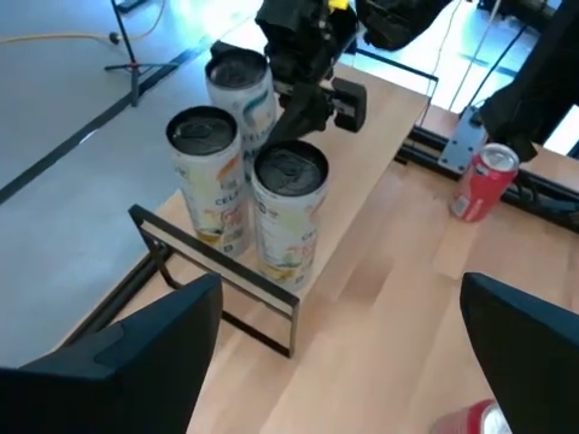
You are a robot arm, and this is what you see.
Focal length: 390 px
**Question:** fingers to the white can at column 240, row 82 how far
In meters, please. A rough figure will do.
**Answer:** The white can at column 240, row 82 is 0.27 meters away.

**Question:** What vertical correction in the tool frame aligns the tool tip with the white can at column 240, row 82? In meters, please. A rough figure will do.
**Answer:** You'd move 0.05 meters up.

